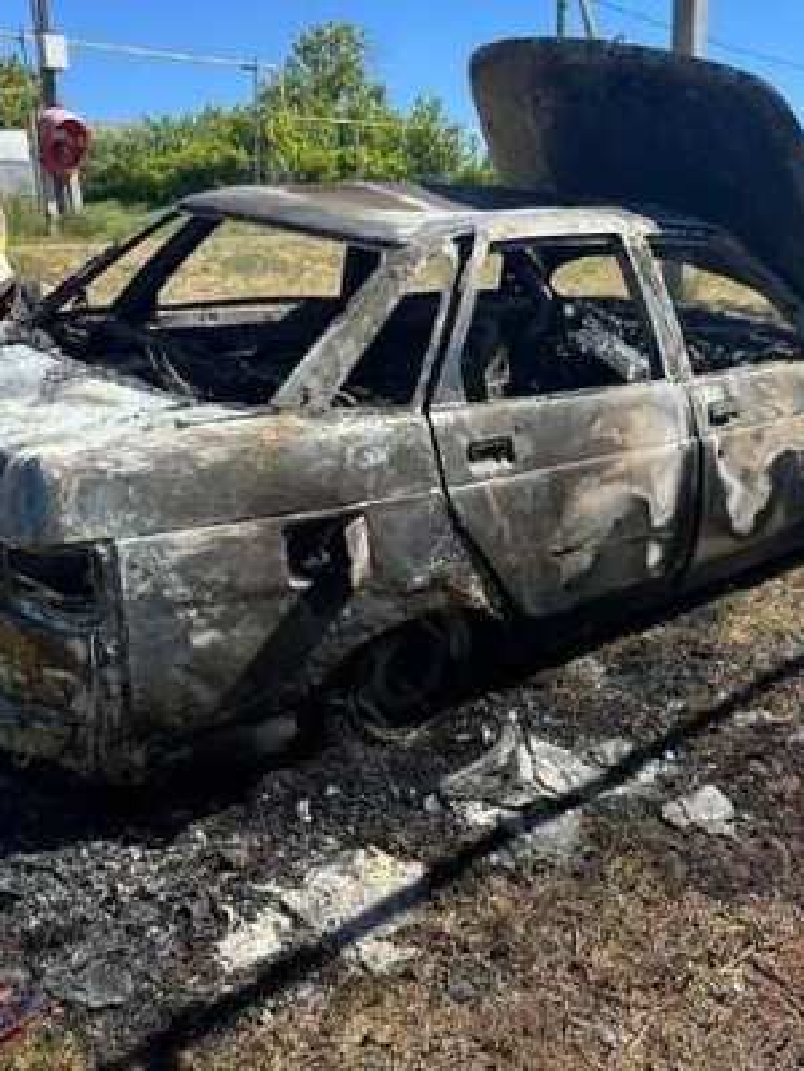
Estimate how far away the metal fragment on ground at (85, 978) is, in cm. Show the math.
Edges: (51, 993), (133, 975)
True size: about 17.8 cm
Size in the image = sqrt((133 - 51)^2 + (993 - 975)^2) = 84 px
Focal length: about 1240 px
Distance from the camera = focal length * true size / size in the image = 1240 * 17.8 / 84 = 262.8 cm
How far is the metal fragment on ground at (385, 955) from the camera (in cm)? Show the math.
Edges: (348, 947), (407, 962)
True size: about 13.6 cm
Size in the image = sqrt((407 - 348)^2 + (962 - 947)^2) = 61 px
Distance from the camera = focal length * true size / size in the image = 1240 * 13.6 / 61 = 276.5 cm
